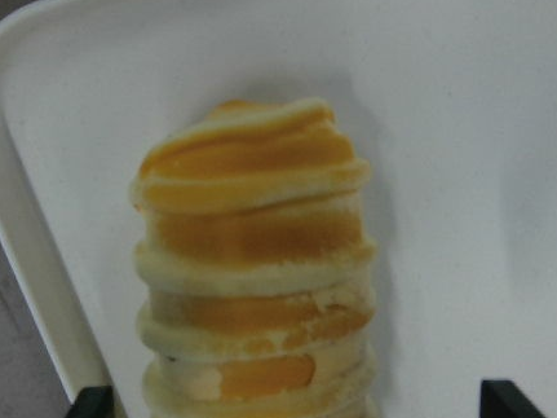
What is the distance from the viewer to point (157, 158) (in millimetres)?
153

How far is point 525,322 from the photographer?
0.207m

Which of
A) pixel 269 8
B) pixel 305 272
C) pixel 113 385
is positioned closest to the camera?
pixel 305 272

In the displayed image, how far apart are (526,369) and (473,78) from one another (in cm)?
10.1

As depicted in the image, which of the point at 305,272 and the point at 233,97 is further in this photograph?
the point at 233,97

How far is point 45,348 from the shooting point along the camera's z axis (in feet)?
0.623

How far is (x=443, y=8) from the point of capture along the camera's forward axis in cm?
17.8

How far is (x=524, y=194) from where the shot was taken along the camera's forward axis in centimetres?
19.6

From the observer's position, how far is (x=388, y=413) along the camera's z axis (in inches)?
8.20

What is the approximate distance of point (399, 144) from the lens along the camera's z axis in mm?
187

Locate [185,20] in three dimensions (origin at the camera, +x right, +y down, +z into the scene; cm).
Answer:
(-2.7, -5.4, 16.9)

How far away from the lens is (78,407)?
0.134 m

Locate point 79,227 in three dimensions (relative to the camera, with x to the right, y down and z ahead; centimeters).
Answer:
(-6.0, 0.6, 18.0)

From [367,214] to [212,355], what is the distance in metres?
0.069

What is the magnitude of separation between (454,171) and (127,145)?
0.101 meters

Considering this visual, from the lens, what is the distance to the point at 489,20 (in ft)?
0.593

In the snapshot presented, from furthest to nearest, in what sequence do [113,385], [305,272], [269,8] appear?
[113,385], [269,8], [305,272]

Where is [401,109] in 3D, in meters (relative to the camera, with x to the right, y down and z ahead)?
(0.037, -0.030, 0.184)

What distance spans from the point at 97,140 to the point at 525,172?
133mm

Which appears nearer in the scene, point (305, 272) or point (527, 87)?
point (305, 272)

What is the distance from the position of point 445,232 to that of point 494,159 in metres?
0.027

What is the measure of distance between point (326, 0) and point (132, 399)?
138 mm
